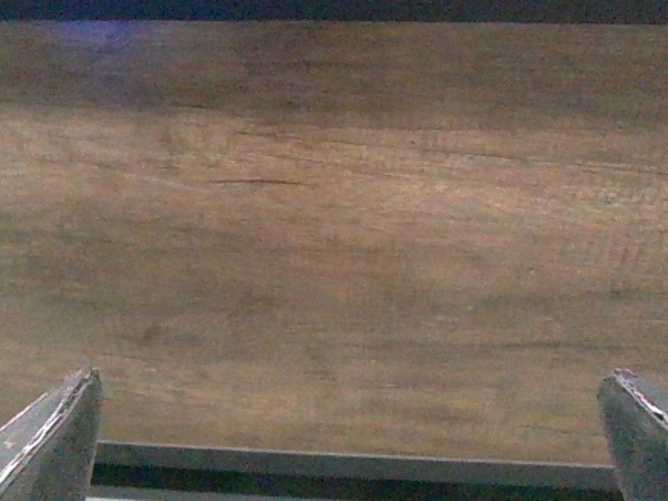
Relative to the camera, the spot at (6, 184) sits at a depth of 44.5 centimeters.
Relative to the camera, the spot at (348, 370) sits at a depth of 53.6 centimeters.
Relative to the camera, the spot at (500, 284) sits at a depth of 48.5 centimeters.
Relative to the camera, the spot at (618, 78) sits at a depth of 40.2 centimeters.
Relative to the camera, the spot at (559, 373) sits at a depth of 52.9 centimeters.
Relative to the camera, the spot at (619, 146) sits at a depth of 42.5 centimeters.
